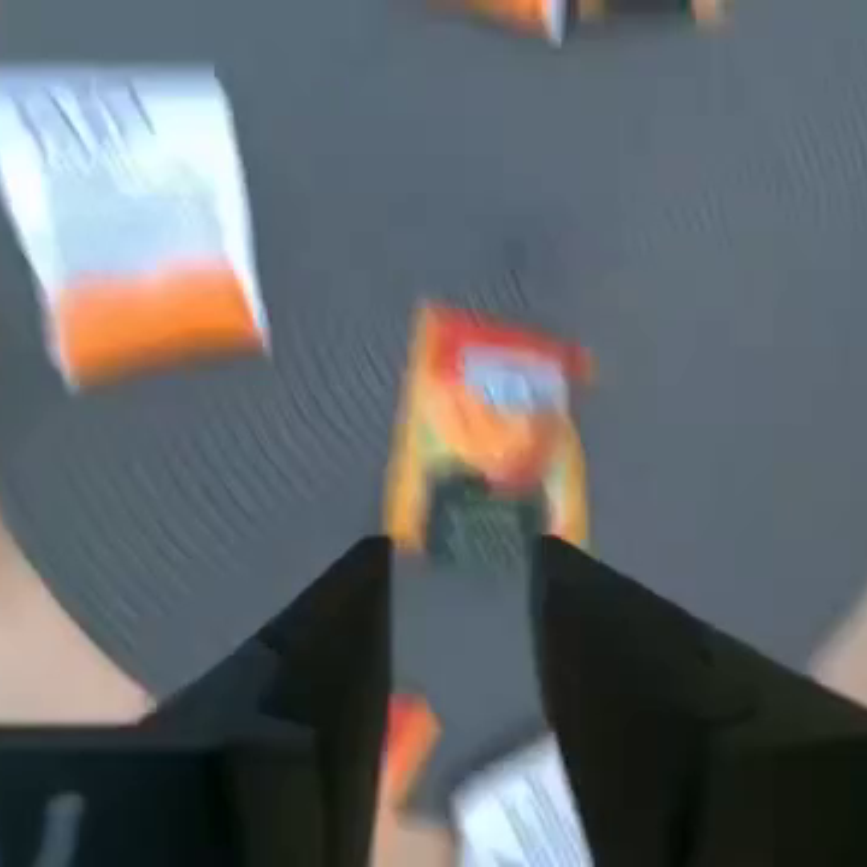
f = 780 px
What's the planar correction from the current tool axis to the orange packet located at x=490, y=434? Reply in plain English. To center the orange packet located at x=490, y=434 on the tool axis, the gripper moves 2.0 centimeters right and 2.9 centimeters down.
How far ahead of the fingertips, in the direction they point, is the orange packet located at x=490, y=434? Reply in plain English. Moving straight along its axis, the tool tip reaches the level of the orange packet located at x=490, y=434 after 14.3 centimeters.
